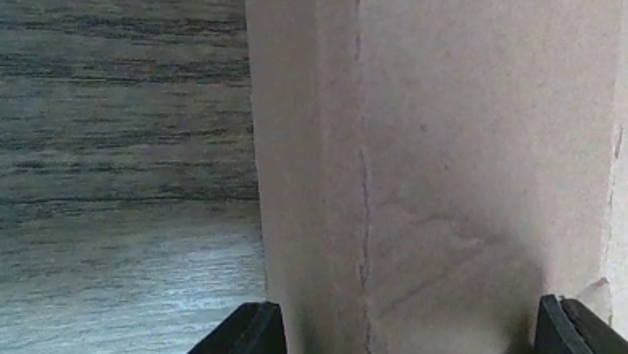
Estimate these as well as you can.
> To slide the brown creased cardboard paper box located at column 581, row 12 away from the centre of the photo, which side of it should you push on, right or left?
left
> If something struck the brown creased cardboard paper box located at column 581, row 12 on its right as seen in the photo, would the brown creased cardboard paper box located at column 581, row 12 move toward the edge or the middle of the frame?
the middle
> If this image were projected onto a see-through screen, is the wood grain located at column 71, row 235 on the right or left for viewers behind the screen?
right
